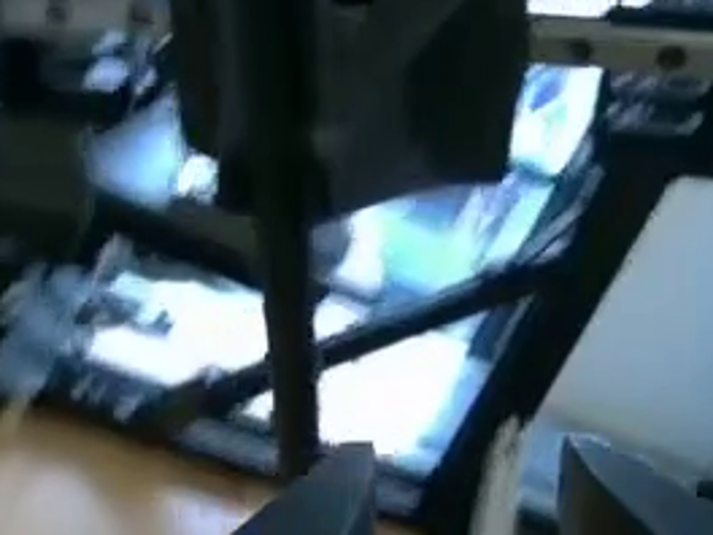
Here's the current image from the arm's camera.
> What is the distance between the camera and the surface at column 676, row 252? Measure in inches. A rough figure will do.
130in
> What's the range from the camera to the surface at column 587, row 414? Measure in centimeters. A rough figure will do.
354cm
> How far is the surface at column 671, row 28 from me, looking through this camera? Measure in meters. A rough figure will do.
0.21m
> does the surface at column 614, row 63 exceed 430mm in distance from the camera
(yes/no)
no
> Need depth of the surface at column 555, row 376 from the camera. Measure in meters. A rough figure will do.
0.62m
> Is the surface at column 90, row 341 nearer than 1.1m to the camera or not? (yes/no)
yes
